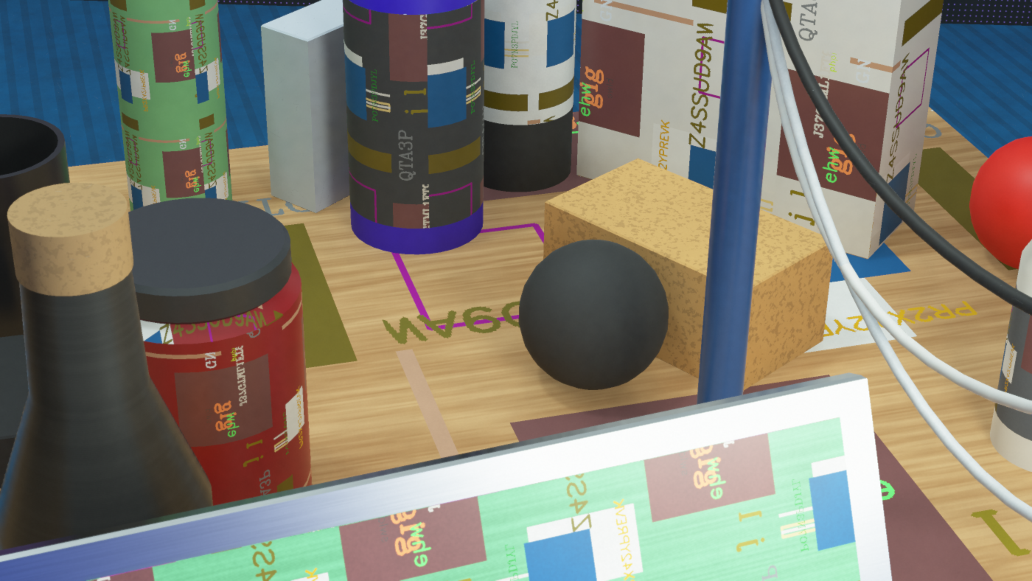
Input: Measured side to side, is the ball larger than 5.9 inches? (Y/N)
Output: N
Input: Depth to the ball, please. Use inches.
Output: The depth of the ball is 30.4 inches.
